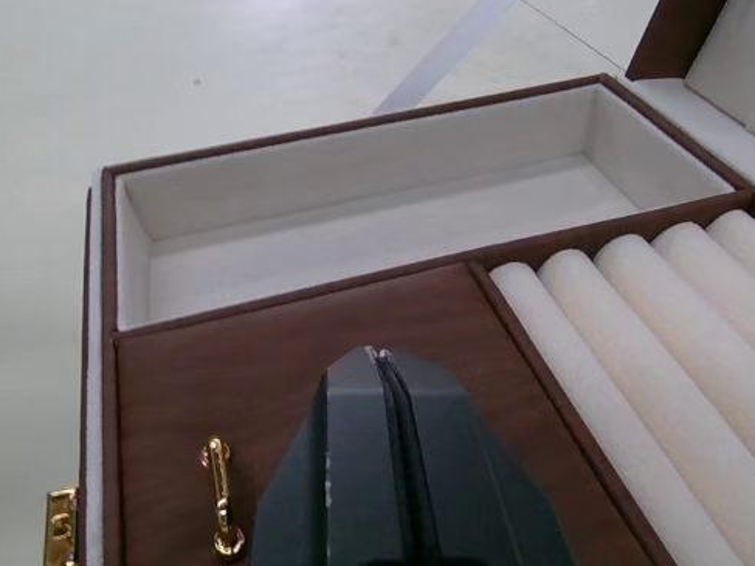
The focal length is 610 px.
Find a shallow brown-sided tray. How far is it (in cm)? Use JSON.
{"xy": [303, 231], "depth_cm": 18.2}
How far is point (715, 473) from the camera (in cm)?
10.3
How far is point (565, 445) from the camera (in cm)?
10.7
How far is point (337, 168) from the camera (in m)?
0.178
